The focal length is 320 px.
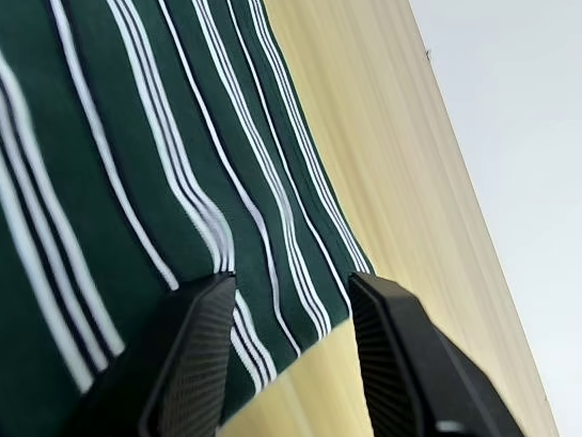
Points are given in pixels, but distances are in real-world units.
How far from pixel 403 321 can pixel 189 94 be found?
101mm

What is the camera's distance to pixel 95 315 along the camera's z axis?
0.071 meters

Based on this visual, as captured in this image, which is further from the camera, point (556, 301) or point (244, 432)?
point (556, 301)

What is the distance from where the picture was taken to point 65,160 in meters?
0.078

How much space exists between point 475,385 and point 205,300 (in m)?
0.059

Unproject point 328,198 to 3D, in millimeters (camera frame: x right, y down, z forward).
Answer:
(20, -10, 170)

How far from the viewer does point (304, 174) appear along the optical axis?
0.526ft

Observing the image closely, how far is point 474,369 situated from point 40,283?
87 millimetres

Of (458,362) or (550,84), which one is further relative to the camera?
(550,84)

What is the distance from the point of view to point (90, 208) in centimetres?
7.8

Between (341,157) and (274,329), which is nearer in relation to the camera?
(274,329)

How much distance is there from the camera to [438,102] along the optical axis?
532 millimetres

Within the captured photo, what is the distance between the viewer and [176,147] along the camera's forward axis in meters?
0.105

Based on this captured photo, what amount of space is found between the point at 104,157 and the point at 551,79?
2.093ft

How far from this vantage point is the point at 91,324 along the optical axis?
70 mm

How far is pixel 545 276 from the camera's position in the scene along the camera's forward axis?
21.47 inches

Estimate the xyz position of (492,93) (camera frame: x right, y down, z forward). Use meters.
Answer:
(0.330, -0.203, 0.550)
